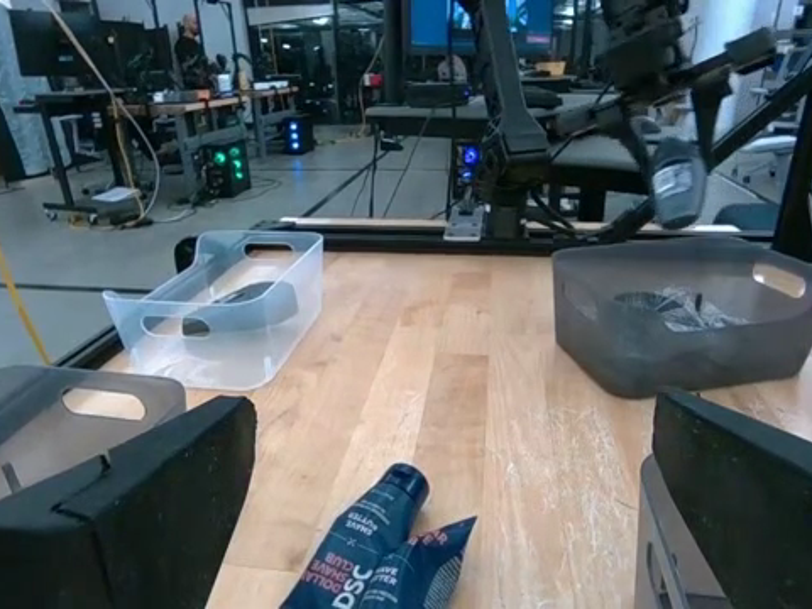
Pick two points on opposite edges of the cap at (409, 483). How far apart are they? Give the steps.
Actual span: about 2.7 cm
Endpoints: (388, 468), (427, 495)
Apparent span = sqrt((427 - 388)^2 + (495 - 468)^2) = 47 px
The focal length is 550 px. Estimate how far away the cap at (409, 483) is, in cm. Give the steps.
Distance from the camera = focal length * actual span / apparent span = 550 * 2.7 / 47 = 31.6 cm
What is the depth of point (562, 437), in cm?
38.6
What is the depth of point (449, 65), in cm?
118.4
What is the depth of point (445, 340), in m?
0.529
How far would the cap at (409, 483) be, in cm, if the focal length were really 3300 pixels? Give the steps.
Distance from the camera = focal length * actual span / apparent span = 3300 * 2.7 / 47 = 189.6 cm
